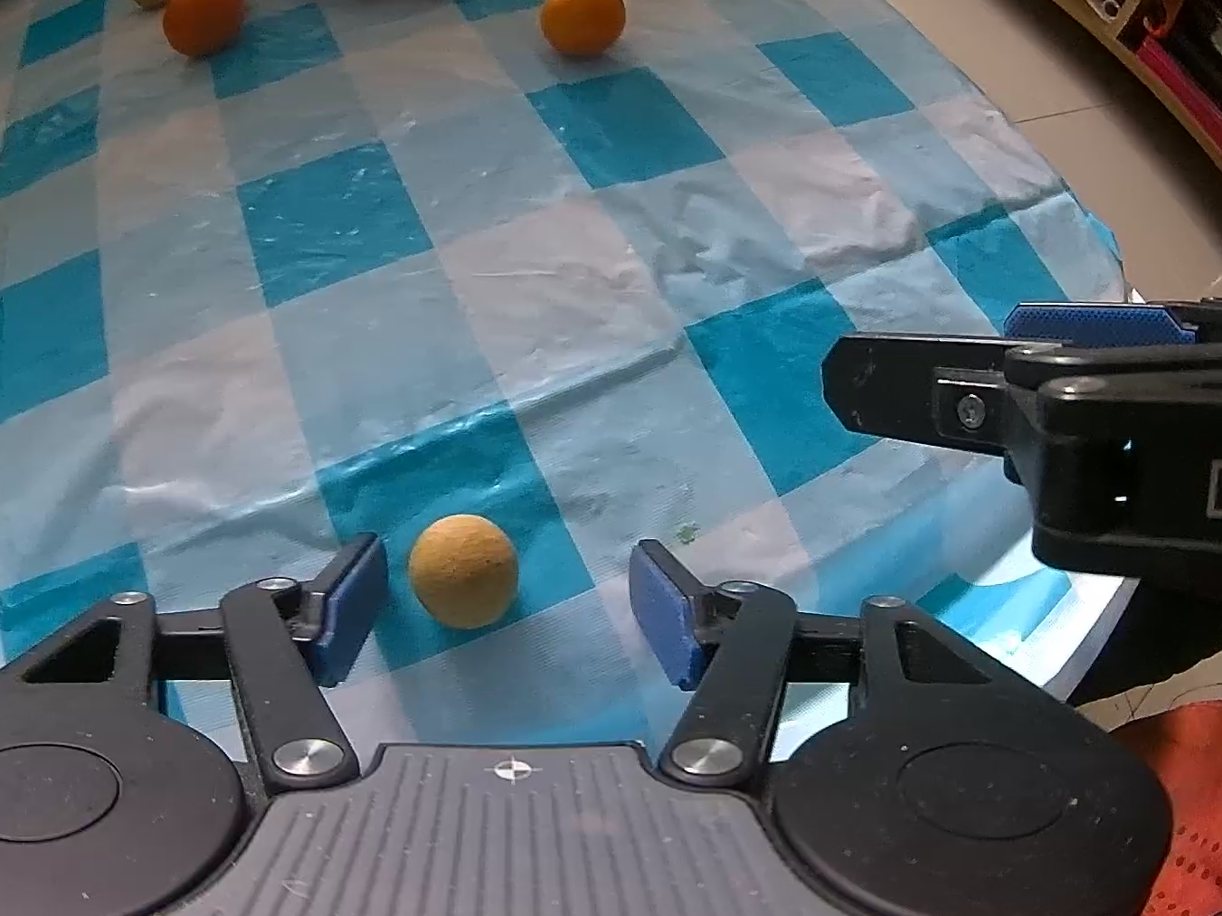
If the goal is to get the checked cloth at x=350, y=223 nearer the photo's vertical midline, should I tap its right or left side?
Answer: left
If the centre marker had to be moved to sit on the checked cloth at x=350, y=223, should the marker go right or left?
Answer: left
